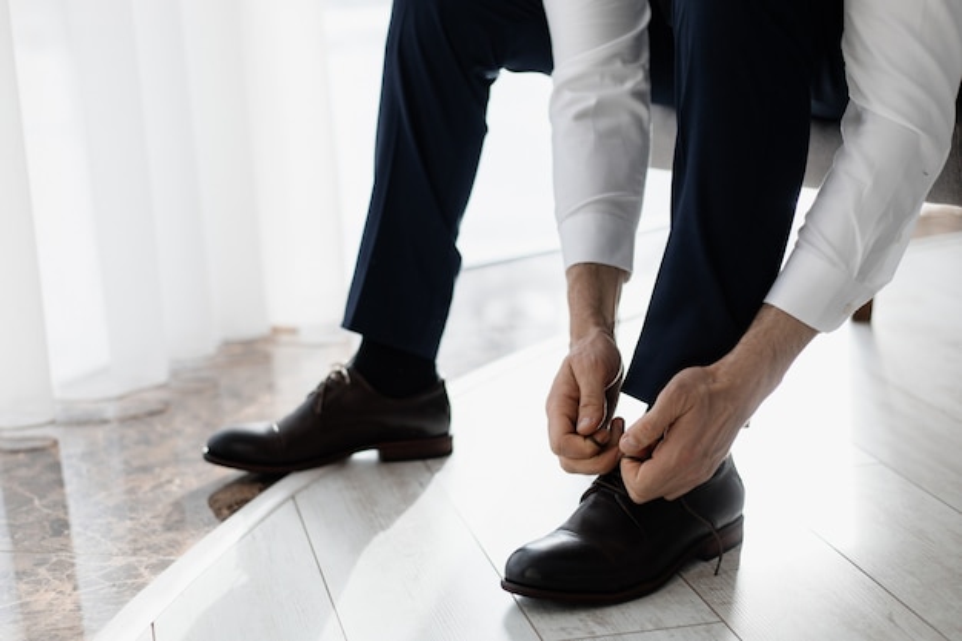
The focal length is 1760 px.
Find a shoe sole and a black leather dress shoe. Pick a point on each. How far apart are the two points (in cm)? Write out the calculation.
Shoe sole: at (381, 448), depth: about 192.8 cm
Black leather dress shoe: at (338, 429), depth: about 190.3 cm
Offset across the image: about 5.0 cm
Depth offset = 192.8 - 190.3 = 2.5 cm
Straight-line distance = sqrt(offset across the image^2 + depth offset^2) = sqrt(5.0^2 + 2.5^2) = 5.6 cm
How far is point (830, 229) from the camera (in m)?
1.536
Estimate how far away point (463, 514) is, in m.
1.784
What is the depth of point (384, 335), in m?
1.888
